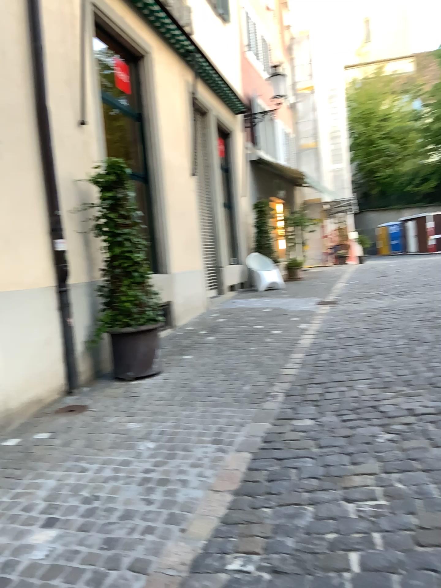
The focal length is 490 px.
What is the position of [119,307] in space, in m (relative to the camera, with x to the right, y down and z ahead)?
(-0.98, 0.20, 4.82)

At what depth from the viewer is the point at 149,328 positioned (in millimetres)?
4762

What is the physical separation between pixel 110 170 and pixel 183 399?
234 centimetres

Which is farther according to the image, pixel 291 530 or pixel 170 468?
pixel 170 468

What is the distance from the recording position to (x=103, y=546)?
2.23 metres

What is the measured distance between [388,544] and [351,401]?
170 centimetres

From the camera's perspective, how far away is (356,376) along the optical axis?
166 inches

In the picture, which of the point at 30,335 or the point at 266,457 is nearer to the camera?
the point at 266,457

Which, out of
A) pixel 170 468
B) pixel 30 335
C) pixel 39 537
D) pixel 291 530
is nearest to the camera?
pixel 291 530

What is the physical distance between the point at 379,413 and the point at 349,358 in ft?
4.71

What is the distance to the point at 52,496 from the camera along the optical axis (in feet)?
8.95

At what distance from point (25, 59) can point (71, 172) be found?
1015 mm

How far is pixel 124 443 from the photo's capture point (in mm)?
3328

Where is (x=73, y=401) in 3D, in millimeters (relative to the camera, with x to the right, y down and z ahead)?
(-1249, 979, 4195)

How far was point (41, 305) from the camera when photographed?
4.07 meters

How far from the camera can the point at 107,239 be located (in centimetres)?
483

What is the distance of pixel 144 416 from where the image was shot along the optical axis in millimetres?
3805

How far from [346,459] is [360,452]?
11 centimetres

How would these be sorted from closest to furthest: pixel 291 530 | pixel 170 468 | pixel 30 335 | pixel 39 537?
pixel 291 530, pixel 39 537, pixel 170 468, pixel 30 335

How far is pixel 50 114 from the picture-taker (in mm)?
4258

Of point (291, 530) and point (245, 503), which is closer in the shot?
point (291, 530)

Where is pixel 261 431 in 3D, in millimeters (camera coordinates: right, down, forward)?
(288, 981, 3336)

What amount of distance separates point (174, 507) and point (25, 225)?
2579mm
